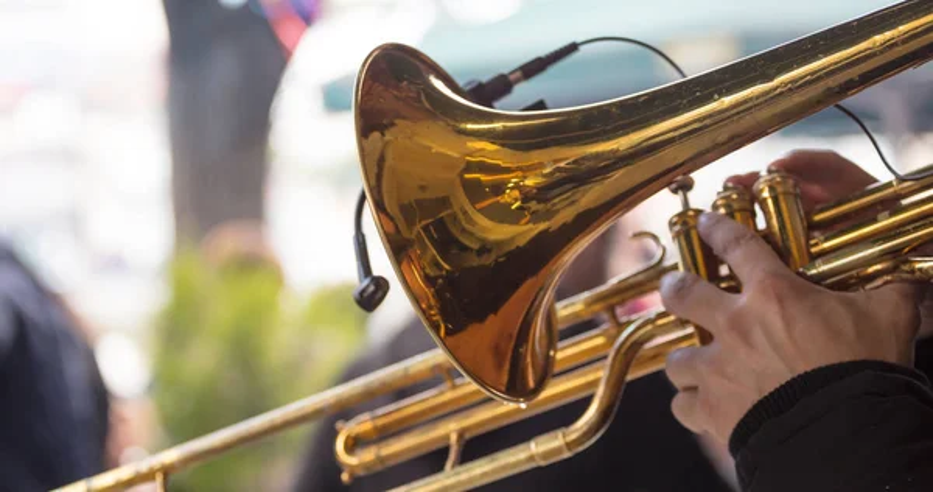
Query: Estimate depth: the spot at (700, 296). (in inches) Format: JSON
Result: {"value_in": 23.9}
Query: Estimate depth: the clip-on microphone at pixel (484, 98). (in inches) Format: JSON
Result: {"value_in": 27.2}
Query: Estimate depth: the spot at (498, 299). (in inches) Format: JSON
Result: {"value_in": 24.3}
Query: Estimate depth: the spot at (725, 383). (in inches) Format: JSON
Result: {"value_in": 23.5}
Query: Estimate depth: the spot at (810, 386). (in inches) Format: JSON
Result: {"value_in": 22.2}
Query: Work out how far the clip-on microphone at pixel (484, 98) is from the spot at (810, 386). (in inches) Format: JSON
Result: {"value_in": 9.1}
